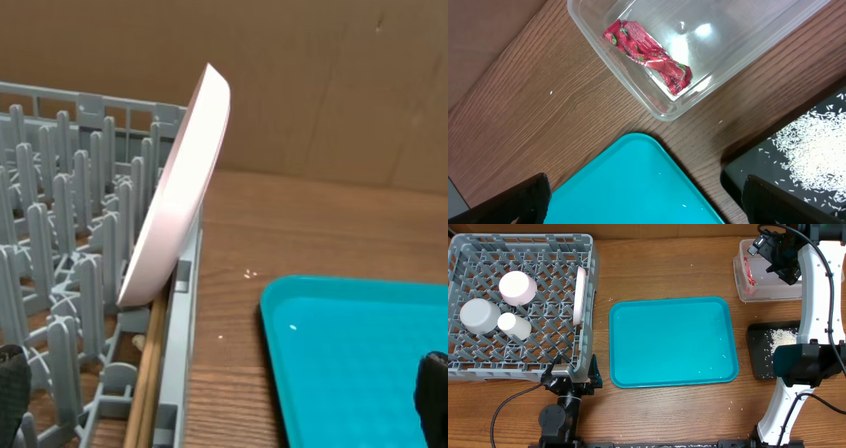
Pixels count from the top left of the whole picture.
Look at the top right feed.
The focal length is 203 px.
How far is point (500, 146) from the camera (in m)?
0.413
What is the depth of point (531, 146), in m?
0.395
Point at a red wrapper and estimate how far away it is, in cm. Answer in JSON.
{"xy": [647, 56], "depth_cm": 28.0}
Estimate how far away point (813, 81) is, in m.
0.273
